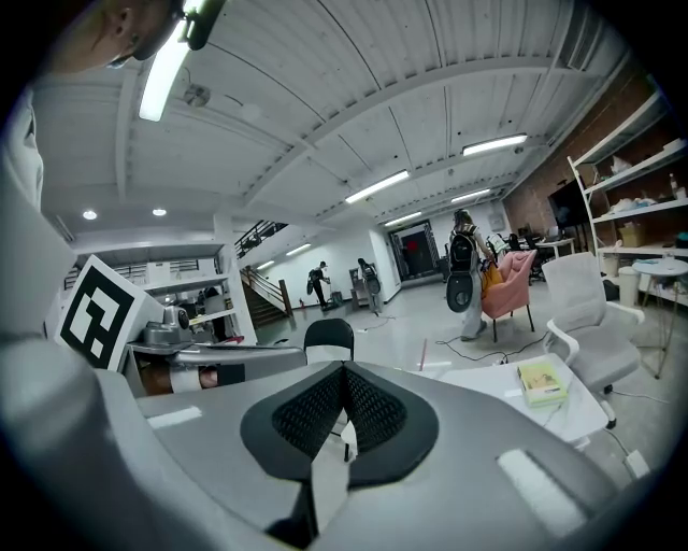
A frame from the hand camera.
Seen from the camera, the spot at (288, 181) lies at a depth of 247 cm.
The photo places the spot at (307, 173) at a depth of 242 cm.
Measured point to point, the spot at (333, 171) and the spot at (414, 154) are 150 cm apart.
